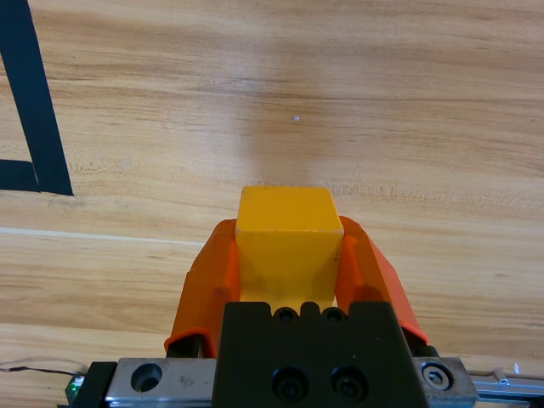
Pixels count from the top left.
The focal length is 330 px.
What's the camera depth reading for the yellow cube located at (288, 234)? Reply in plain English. I'd say 0.12 m.
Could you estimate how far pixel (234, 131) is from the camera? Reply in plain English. It's about 0.18 m away.
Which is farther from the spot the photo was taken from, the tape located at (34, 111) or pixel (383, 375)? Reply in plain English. The tape located at (34, 111), I'd say.
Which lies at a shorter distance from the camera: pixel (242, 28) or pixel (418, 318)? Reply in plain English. Pixel (242, 28) is closer to the camera.
